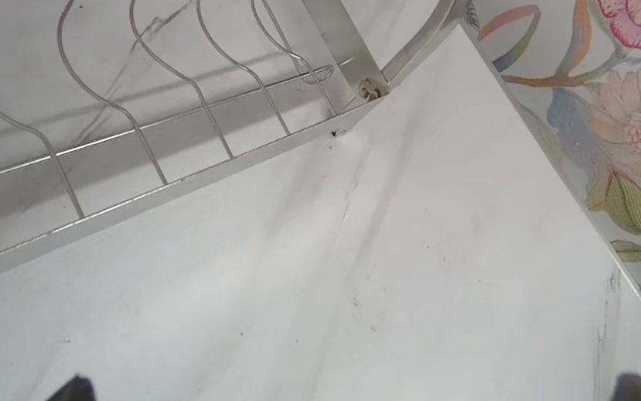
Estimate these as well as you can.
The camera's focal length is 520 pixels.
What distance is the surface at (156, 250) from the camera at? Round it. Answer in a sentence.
The z-distance from the camera to the surface at (156, 250) is 29 centimetres.
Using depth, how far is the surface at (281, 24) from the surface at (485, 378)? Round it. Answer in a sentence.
The 3D distance between the surface at (281, 24) and the surface at (485, 378) comes to 27 centimetres.
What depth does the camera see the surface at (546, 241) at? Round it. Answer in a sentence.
Along the camera's viewing axis, the surface at (546, 241) is 45 centimetres out.
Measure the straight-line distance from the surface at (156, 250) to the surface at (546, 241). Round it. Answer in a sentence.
A string stretched from the surface at (156, 250) to the surface at (546, 241) would measure 32 centimetres.
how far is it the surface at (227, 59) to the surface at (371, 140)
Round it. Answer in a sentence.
The distance separating the surface at (227, 59) and the surface at (371, 140) is roughly 12 centimetres.
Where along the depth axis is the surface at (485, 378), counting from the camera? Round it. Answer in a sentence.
The picture puts the surface at (485, 378) at a depth of 37 centimetres.
